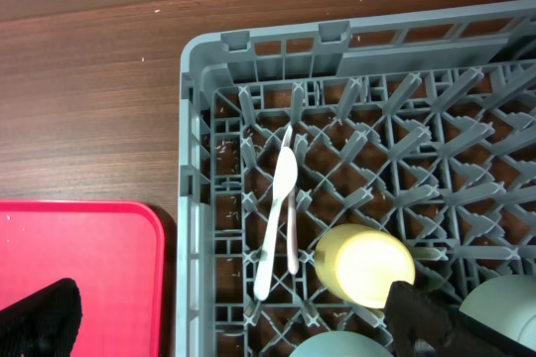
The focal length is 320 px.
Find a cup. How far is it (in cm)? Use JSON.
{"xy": [362, 258], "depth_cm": 24.0}
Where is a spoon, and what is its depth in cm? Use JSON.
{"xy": [286, 174], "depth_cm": 32.3}
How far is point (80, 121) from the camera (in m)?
0.437
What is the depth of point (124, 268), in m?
0.382
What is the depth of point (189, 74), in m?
0.319
